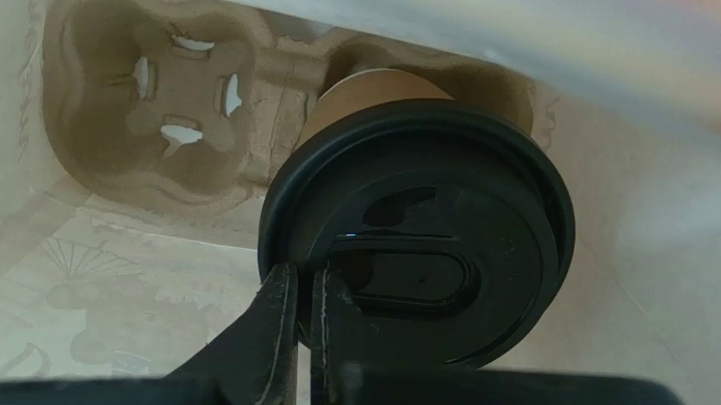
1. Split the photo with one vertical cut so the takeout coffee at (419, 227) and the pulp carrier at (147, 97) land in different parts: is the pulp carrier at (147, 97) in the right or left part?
left
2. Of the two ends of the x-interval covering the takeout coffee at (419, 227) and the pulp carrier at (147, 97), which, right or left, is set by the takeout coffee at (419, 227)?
right
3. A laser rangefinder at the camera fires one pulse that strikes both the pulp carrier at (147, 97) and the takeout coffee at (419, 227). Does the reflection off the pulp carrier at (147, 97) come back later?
yes
